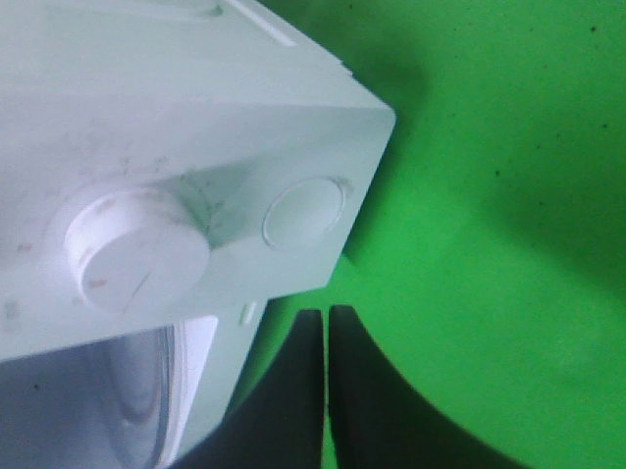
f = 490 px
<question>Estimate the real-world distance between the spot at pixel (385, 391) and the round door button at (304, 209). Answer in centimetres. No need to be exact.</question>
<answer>11 centimetres</answer>
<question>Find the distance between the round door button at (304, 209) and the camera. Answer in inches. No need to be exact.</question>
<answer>7 inches</answer>
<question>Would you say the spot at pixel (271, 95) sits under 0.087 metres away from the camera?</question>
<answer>No</answer>
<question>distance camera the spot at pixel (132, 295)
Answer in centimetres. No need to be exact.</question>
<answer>14 centimetres</answer>
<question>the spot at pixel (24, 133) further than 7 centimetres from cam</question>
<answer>Yes</answer>
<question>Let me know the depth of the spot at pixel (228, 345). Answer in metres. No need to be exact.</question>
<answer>0.23 metres</answer>
